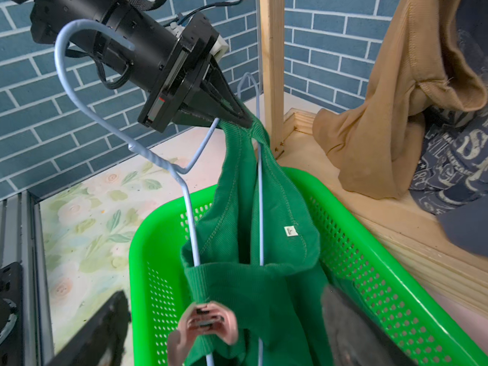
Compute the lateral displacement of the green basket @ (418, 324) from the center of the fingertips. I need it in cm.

right by 17.7

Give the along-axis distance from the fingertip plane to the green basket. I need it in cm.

7.7

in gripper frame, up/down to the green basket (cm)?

down by 13.9

